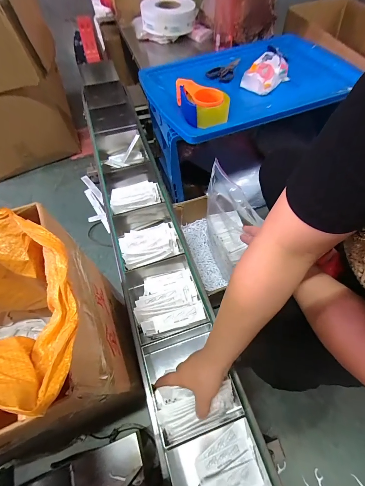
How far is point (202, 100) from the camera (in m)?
0.620
